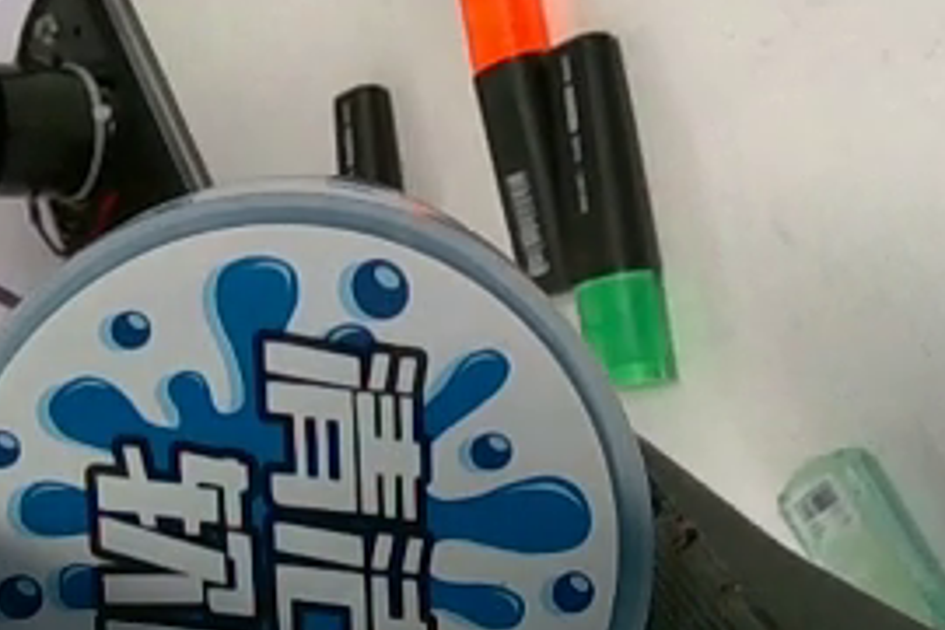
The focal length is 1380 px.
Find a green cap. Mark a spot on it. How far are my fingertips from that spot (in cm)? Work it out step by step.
Where the fingertips would meet: pixel (299, 460), depth ≈ 14.9 cm
Green cap: pixel (624, 306), depth ≈ 39.0 cm
Forward = object depth − fingertip depth = 39.0 − 14.9 = 24.1 cm
Right of the fingertips ≈ 8.2 cm
Down from the fingertips ≈ -1.7 cm
Total distance = √(forward² + right² + down²) = √(24.1² + 8.2² + (-1.7)²) = 25.5 cm
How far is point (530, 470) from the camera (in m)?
0.118
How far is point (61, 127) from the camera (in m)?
0.623
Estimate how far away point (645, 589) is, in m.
0.119
